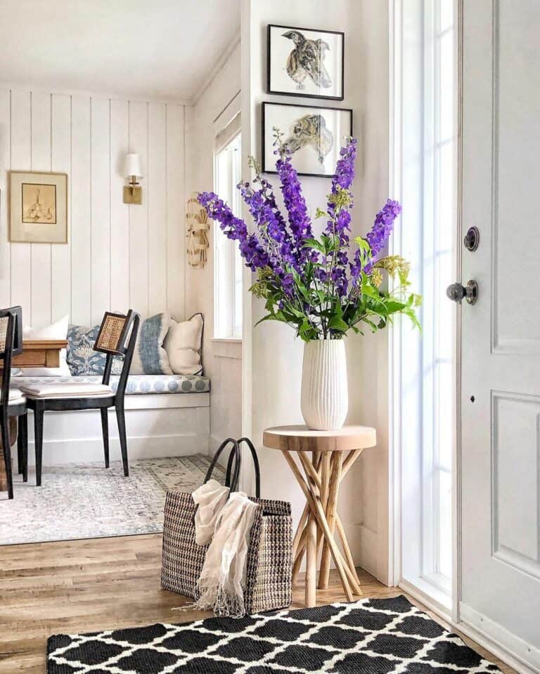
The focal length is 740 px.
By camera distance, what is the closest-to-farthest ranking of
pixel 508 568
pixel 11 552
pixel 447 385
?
1. pixel 508 568
2. pixel 447 385
3. pixel 11 552

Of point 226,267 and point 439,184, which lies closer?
point 439,184

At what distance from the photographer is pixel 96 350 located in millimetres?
5059

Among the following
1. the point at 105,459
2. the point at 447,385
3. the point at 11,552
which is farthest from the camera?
the point at 105,459

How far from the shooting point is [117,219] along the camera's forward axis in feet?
19.5

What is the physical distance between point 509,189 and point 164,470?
3350 millimetres

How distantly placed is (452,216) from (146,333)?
12.0 ft

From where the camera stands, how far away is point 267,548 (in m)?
2.34

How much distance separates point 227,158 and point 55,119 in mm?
1561

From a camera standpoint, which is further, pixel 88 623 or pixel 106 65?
pixel 106 65

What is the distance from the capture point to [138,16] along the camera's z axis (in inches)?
173

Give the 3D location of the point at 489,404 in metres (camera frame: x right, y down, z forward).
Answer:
(0.61, 0.19, 2.06)

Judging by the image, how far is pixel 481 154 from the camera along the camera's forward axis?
209 centimetres

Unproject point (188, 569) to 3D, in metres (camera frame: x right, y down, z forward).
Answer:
(-0.27, 0.77, 2.46)

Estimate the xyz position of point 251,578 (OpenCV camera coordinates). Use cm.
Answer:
(-6, 75, 231)

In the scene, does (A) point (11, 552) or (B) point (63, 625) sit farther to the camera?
(A) point (11, 552)

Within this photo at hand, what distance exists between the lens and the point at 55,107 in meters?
5.80

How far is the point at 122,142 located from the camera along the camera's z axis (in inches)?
234

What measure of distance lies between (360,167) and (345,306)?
65 cm

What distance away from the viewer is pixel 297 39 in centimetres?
278

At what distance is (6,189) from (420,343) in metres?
4.17

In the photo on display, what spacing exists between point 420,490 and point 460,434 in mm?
479

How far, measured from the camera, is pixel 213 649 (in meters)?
2.03
